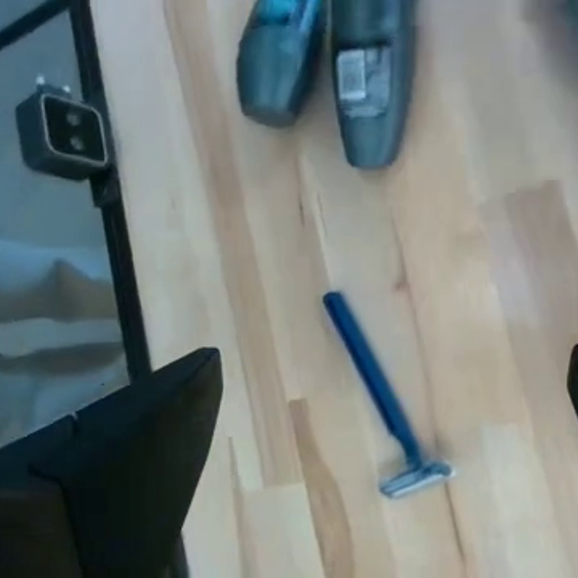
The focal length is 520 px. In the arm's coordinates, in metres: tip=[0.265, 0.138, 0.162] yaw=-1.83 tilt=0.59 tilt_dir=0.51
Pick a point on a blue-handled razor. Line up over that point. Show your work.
Blue-handled razor: pixel (386, 394)
Going straight down, the gripper lands at: (523, 341)
Error right in the picture ≈ -0.071 m
Error up in the picture ≈ -0.029 m
Picture right, in the arm's axes = (cos(yaw), sin(yaw)) = (cos(-1.83), sin(-1.83)) = (-0.256, -0.967)
Picture up, in the arm's axes = (-sin(yaw), cos(yaw)) = (0.967, -0.256)
Move = error right * picture right + error up * picture up = -0.071 * (-0.256, -0.967) + (-0.029) * (0.967, -0.256) = (-0.010, 0.076) m
Target = tip + move = (0.265, 0.138) + (-0.010, 0.076) = (0.255, 0.214) m
Distance to move = sqrt((-0.010)^2 + 0.076^2) = 0.077 m
Already lined up (within 0.02 m)? 0.077 >= 0.02, so no
